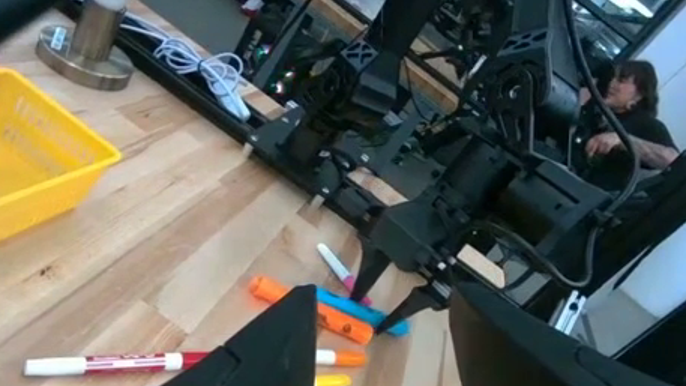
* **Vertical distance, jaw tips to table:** 22.3 cm
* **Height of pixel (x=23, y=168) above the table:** 0.0 cm
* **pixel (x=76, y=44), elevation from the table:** 2.4 cm
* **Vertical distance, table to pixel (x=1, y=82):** 5.0 cm
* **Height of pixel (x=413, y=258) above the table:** 11.9 cm
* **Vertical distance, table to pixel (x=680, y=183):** 27.5 cm
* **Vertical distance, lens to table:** 28.0 cm
